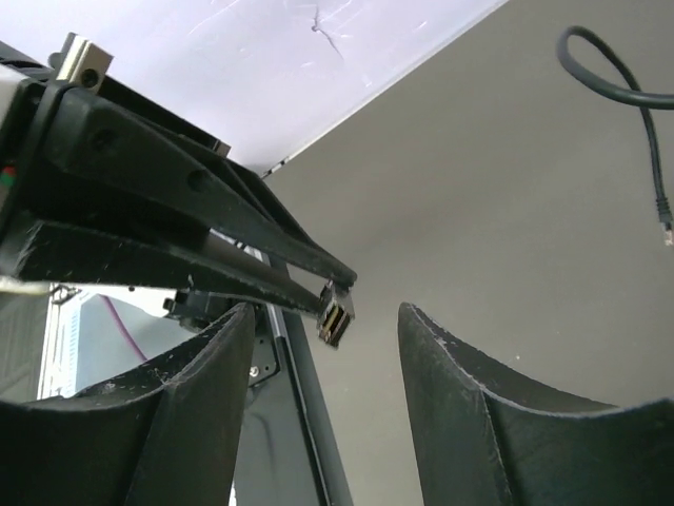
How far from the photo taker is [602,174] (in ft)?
1.419

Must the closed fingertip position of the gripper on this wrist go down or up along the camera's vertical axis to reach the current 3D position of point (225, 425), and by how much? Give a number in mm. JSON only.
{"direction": "down", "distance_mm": 25}

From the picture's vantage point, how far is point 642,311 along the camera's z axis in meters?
0.370

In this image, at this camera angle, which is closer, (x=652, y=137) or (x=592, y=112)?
(x=652, y=137)

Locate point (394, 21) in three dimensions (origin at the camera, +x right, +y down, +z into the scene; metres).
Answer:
(0.090, -0.367, 0.641)

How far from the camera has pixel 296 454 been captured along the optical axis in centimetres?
49.7

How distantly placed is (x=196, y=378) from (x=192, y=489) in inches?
0.87

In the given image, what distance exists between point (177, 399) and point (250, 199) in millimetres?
119

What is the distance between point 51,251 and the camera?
124 mm

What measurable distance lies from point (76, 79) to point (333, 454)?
1.506 ft

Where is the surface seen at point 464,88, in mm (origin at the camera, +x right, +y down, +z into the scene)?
(179, -235, 572)

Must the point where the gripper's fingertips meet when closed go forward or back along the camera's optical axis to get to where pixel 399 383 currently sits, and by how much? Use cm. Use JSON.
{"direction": "forward", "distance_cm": 31.7}

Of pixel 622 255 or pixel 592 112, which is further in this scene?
pixel 592 112

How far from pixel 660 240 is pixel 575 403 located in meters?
0.413

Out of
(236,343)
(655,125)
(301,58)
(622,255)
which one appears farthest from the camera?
(301,58)

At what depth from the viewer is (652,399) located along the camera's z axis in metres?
0.344

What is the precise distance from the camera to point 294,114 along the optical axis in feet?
2.391

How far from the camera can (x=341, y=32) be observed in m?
0.635

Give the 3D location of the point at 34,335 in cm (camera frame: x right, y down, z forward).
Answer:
(-190.8, 50.0, 257.0)

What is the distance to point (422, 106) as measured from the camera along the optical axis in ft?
1.968

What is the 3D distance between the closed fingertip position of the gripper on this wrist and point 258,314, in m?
0.471

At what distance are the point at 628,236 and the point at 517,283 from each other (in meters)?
0.111

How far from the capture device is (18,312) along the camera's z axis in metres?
2.826

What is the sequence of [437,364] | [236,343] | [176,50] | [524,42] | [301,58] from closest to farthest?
1. [437,364]
2. [236,343]
3. [524,42]
4. [176,50]
5. [301,58]

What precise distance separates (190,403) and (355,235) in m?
0.502

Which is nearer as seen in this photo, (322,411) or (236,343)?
(236,343)

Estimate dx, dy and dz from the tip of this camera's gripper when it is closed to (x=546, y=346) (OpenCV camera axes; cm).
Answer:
(20.9, 6.8, 25.2)
